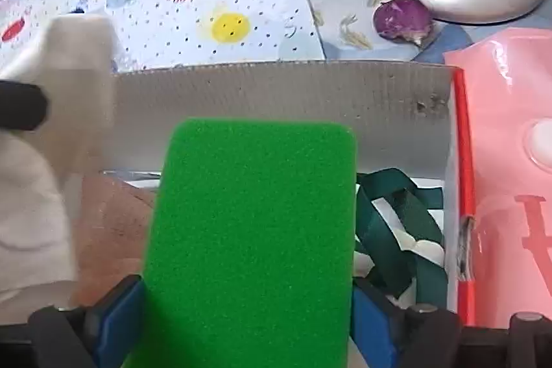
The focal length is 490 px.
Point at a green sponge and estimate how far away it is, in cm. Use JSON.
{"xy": [251, 263], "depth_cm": 13.9}
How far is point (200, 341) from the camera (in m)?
0.130
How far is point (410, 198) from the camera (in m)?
0.285
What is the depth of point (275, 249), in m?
0.140
